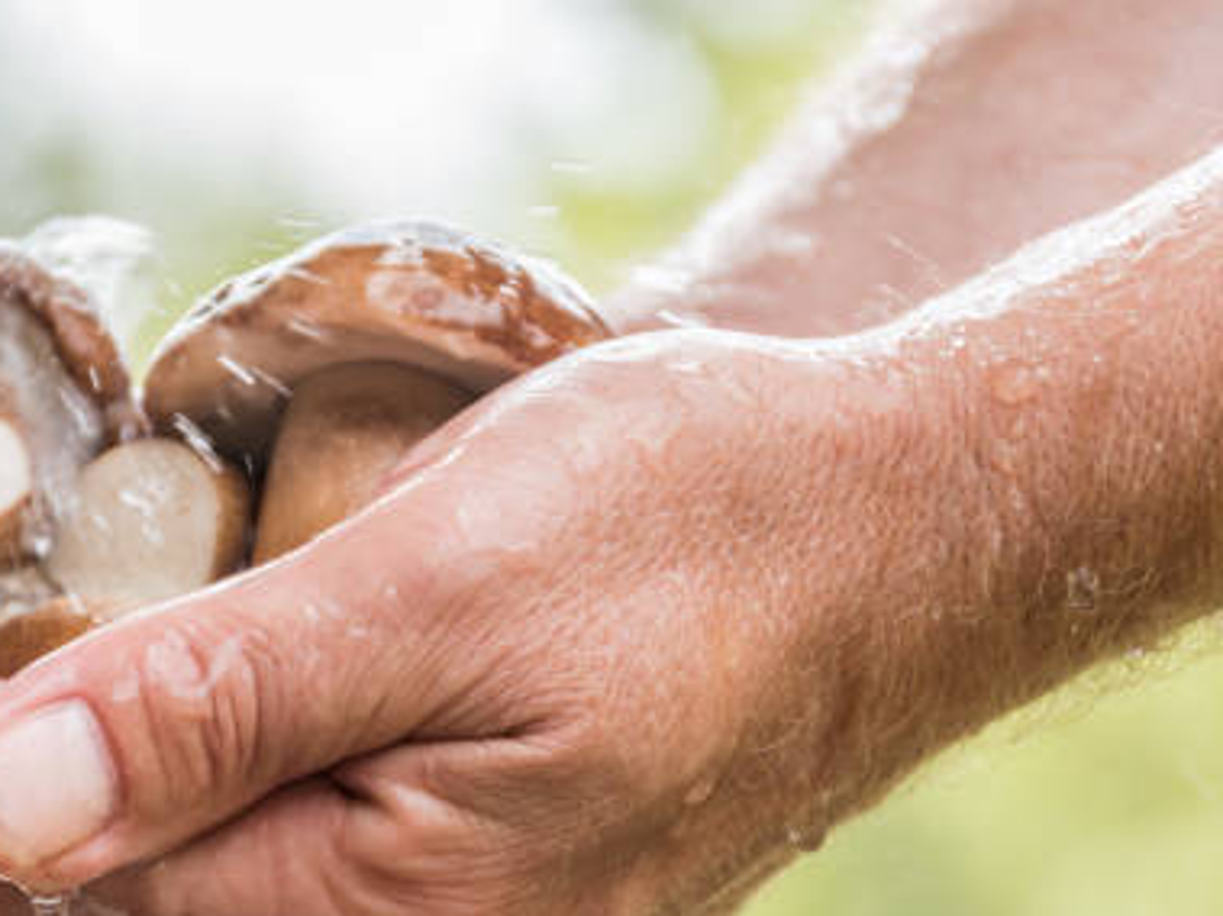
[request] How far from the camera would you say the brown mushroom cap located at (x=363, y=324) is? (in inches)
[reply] 16.0 inches
